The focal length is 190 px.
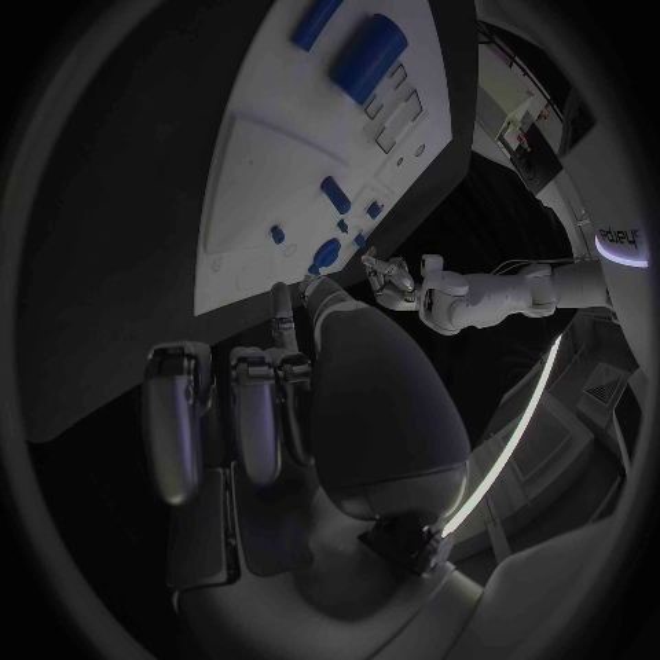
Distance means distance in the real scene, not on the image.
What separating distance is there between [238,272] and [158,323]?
12.7 cm

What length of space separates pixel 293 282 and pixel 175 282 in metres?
0.23

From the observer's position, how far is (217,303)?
250 millimetres

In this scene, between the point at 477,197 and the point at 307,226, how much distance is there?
4.836ft

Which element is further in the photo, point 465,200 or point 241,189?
point 465,200

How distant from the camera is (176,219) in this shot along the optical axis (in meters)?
0.12

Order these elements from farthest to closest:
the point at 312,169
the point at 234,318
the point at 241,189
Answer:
the point at 234,318 → the point at 312,169 → the point at 241,189

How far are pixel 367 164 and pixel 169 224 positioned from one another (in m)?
0.24

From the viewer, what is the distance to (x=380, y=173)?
239 mm

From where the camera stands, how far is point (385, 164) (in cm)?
22.6

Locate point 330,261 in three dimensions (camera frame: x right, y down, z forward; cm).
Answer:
(1.0, -10.7, 35.5)

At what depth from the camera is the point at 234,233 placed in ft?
0.53

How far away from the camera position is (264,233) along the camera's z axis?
0.19m

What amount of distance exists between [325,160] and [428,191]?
18.00 inches

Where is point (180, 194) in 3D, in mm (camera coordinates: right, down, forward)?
(-122, -91, 111)

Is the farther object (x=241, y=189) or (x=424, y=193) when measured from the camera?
(x=424, y=193)

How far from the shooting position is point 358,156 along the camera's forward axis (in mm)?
191

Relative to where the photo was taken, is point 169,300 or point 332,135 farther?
point 169,300

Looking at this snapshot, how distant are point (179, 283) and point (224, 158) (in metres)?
0.14

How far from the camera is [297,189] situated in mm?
169

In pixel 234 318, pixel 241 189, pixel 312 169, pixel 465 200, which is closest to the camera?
pixel 241 189

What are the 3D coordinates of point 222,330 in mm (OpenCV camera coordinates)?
(-204, 2, 330)

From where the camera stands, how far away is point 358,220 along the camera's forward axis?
333 millimetres
